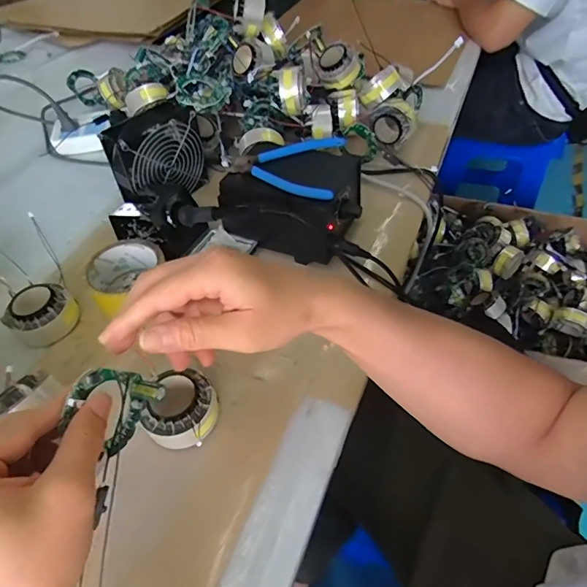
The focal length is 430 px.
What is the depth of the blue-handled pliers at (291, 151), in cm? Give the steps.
Edges: (229, 170), (334, 193)
Physical span parallel to the image plane ≈ 12.5 cm
Span in the image = √((334 - 229)² + (193 - 170)²) = 107 px
Distance from the camera = focal length · physical span / span in the image = 430 · 12.5 / 107 = 50.2 cm
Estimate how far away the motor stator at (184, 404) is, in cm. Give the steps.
Edges: (179, 371), (179, 450)
Physical span parallel to the image plane ≈ 6.9 cm
Span in the image = 450 - 371 = 79 px
Distance from the camera = focal length · physical span / span in the image = 430 · 6.9 / 79 = 37.6 cm
